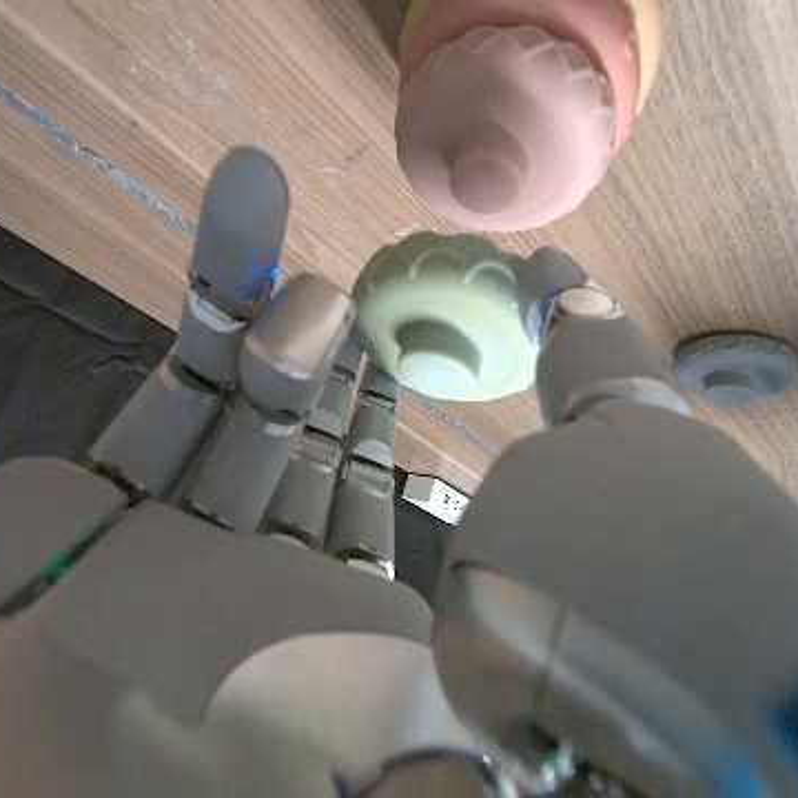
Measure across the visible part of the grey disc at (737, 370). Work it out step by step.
Real size ≈ 4.5 cm
Opposite edges: (737, 331), (737, 406)
Size in pixels = 406 - 331 = 75 px
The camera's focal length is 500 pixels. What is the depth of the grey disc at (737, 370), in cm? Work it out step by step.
Distance = focal length · real size / size in pixels = 500 · 4.5 / 75 = 30.0 cm
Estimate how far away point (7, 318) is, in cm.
54.0
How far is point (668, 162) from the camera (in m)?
0.21
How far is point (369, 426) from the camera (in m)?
0.15
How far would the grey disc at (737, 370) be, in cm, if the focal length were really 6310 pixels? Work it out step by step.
Distance = focal length · real size / size in pixels = 6310 · 4.5 / 75 = 378.6 cm
